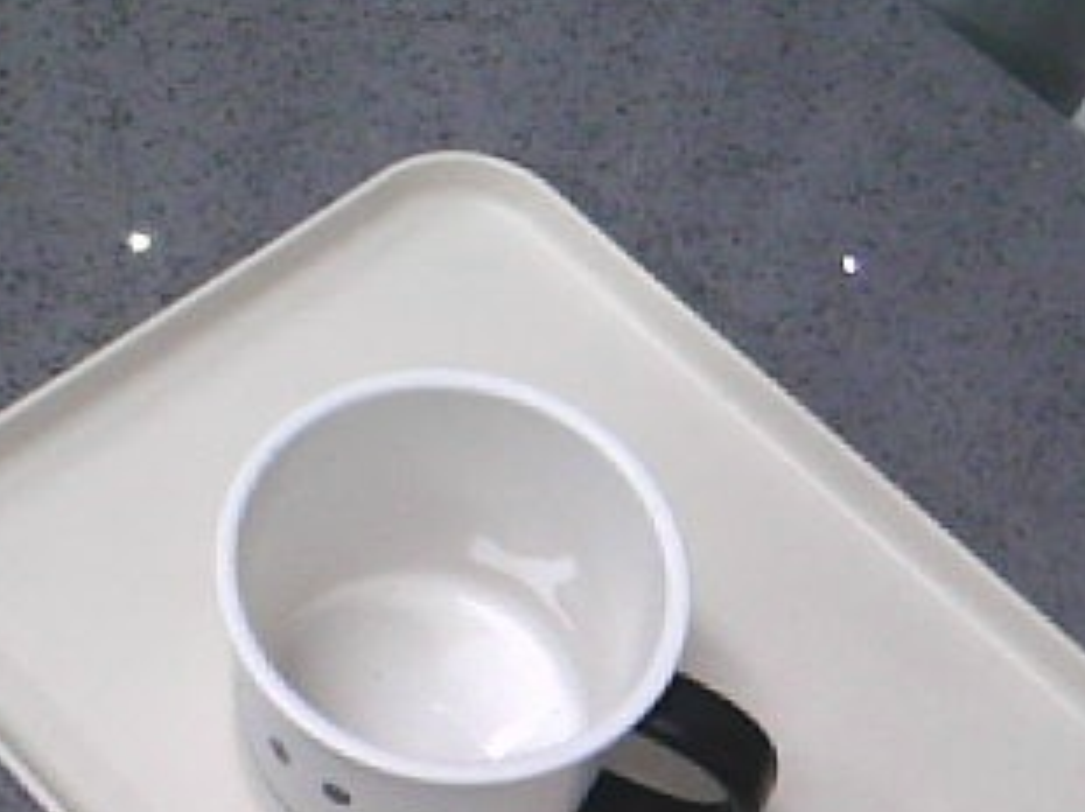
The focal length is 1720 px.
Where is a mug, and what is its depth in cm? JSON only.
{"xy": [453, 575], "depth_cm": 43.0}
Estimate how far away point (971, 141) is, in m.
0.538
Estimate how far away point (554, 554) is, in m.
0.397
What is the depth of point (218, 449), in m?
0.444
